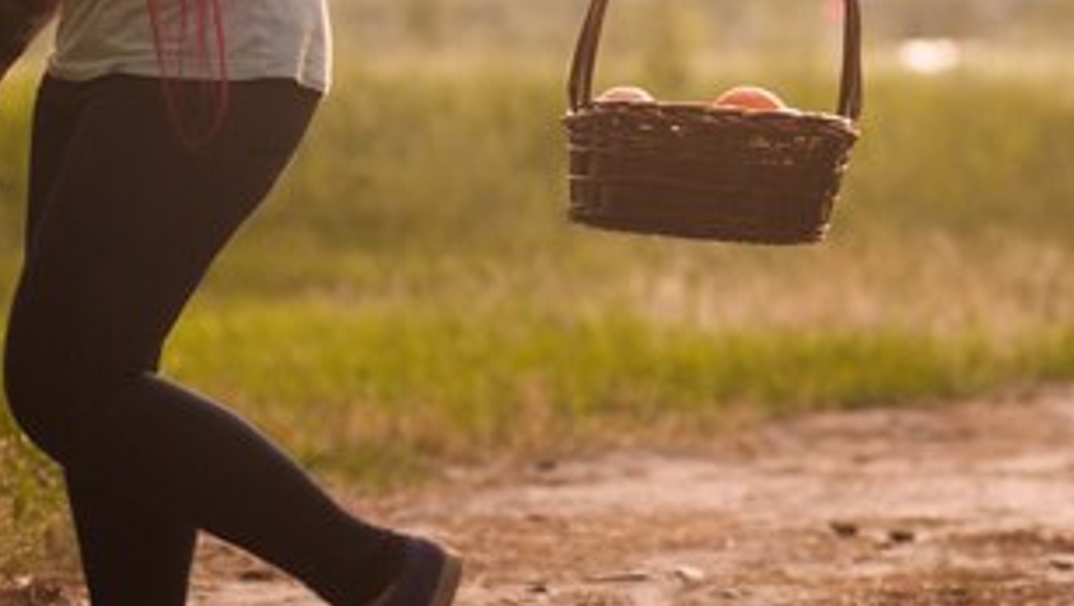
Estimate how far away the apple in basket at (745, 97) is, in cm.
586.5
